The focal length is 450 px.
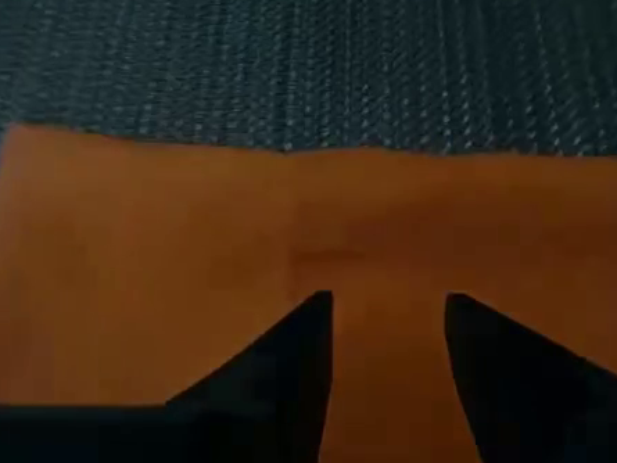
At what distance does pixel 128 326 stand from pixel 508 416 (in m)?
0.133

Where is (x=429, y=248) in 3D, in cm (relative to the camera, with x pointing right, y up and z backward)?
(4.2, -0.6, -15.1)

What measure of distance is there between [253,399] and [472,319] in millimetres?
48

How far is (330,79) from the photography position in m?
0.179

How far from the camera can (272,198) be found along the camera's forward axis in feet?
0.550

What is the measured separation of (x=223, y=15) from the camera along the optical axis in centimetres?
20.1

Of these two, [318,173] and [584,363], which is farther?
[318,173]

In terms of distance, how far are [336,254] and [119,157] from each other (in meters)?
0.096

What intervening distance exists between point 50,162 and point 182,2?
91 millimetres

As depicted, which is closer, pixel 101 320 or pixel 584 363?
pixel 584 363

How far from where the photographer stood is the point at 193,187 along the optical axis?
174 millimetres

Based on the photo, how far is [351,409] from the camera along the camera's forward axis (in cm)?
13.5

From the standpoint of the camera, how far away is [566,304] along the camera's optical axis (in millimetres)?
135

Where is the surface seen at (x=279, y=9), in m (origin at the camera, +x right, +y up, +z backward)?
(-0.012, 0.096, -0.196)

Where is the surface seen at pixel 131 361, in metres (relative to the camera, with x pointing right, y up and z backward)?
(-0.060, -0.044, -0.158)

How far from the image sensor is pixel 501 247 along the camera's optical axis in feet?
0.482

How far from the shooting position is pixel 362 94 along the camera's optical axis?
0.174 metres

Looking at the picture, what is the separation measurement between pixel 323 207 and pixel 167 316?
0.219 ft

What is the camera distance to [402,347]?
14.0cm

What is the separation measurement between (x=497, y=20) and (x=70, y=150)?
180mm

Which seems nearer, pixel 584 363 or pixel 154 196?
pixel 584 363
